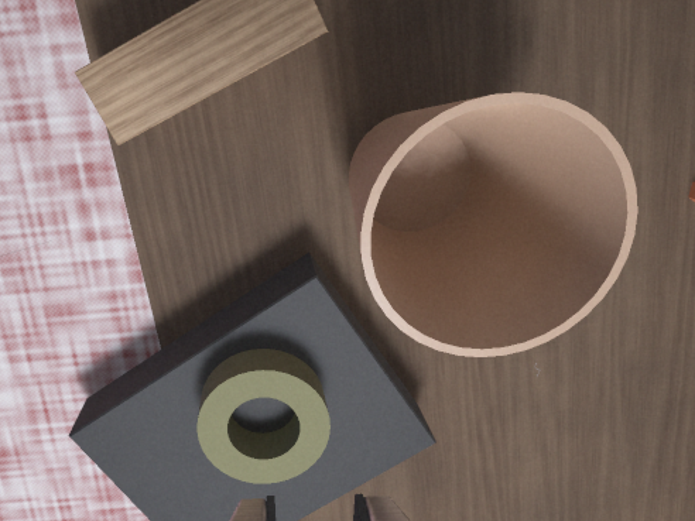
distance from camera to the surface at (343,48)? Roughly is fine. 25 cm
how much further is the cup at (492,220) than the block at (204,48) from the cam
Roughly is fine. 5 cm
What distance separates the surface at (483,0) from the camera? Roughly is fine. 25 cm
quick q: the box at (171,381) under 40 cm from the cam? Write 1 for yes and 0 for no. 1
